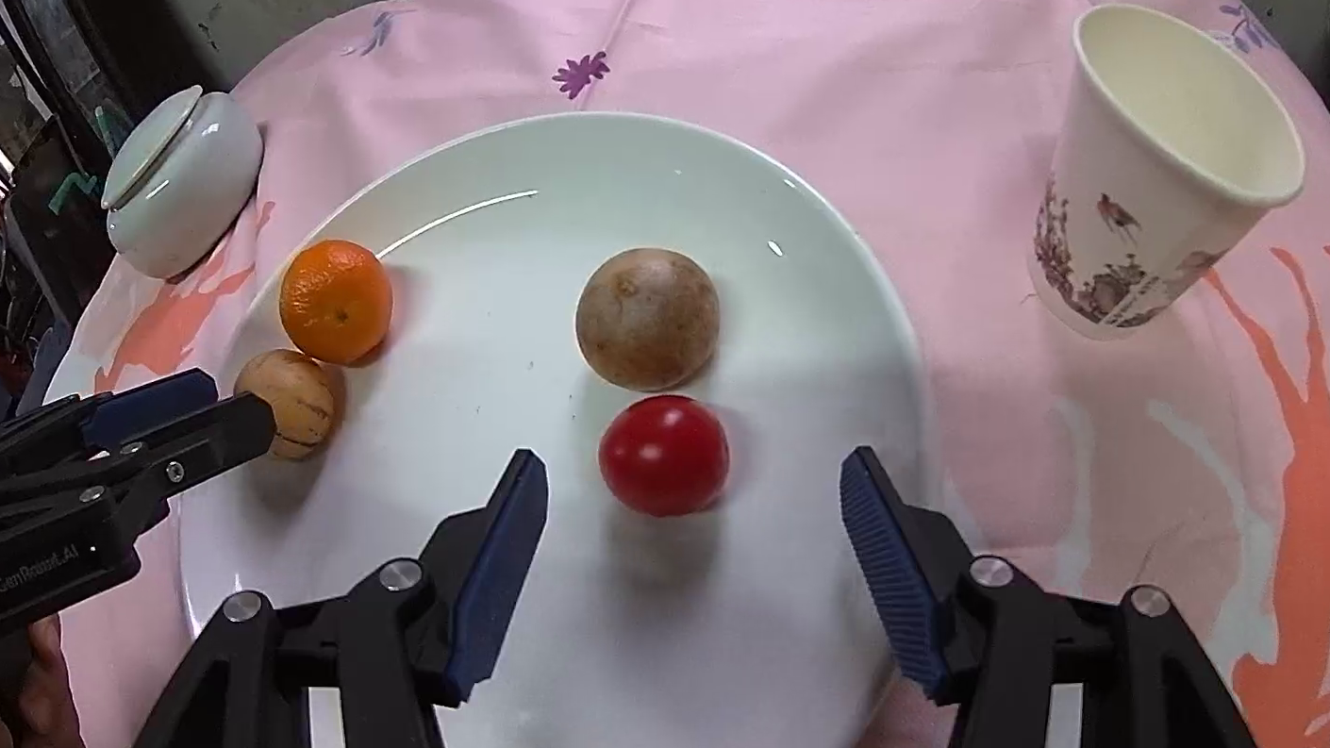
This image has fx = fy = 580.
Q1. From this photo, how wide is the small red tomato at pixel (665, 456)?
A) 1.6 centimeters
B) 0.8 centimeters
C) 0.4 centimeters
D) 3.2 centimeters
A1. D

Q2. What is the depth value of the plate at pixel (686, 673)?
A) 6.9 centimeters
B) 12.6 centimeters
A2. B

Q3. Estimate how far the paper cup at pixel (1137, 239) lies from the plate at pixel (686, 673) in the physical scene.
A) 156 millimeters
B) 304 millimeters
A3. A

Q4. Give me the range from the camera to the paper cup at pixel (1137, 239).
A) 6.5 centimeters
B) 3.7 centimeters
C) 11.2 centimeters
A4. C

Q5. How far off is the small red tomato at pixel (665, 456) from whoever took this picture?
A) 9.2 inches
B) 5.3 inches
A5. B

